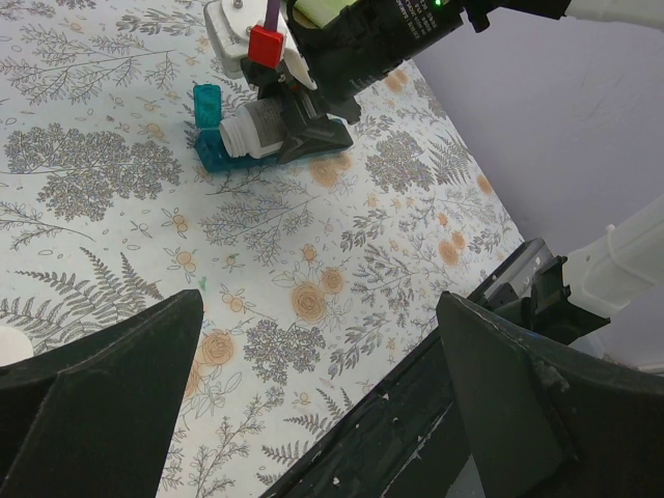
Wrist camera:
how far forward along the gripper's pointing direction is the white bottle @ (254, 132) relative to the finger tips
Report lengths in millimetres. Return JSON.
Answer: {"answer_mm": 232}
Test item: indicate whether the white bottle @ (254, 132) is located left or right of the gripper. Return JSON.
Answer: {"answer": "left"}
